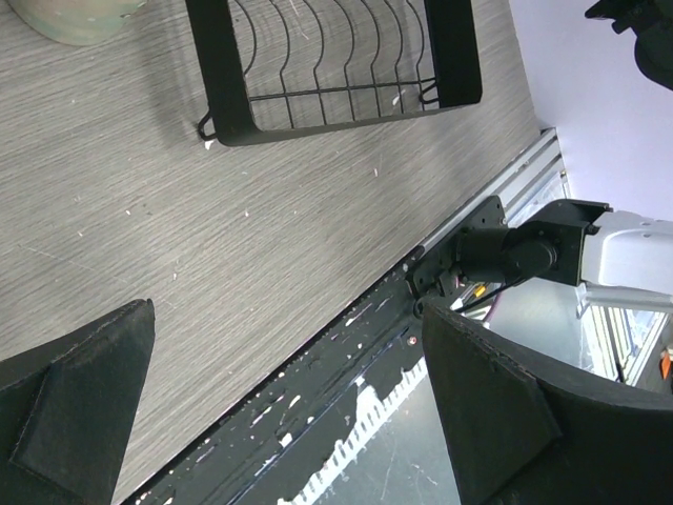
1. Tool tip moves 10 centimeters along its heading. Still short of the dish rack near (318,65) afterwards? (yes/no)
yes
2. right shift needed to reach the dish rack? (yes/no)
yes
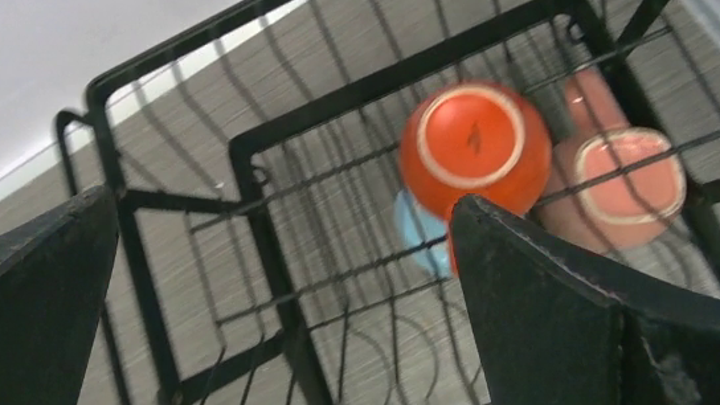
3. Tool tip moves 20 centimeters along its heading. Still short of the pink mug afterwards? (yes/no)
no
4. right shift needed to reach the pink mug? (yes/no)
yes
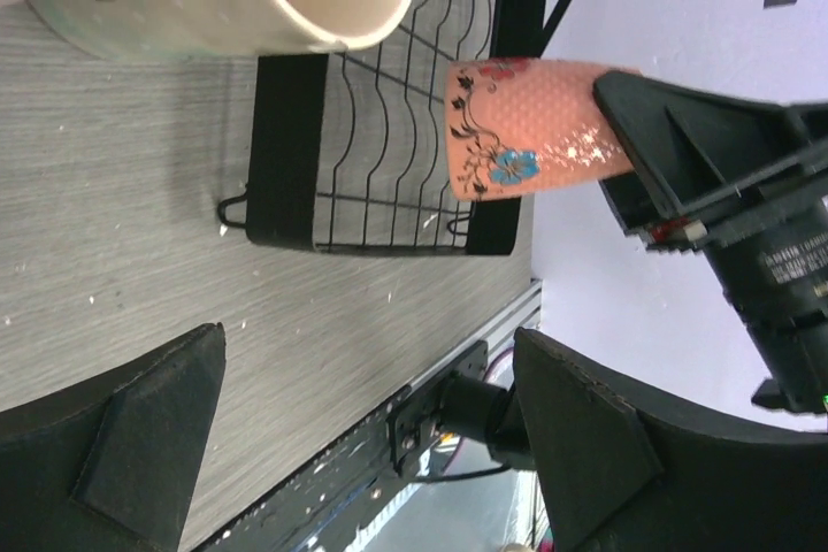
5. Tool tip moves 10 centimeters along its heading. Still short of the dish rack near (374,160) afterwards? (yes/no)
yes
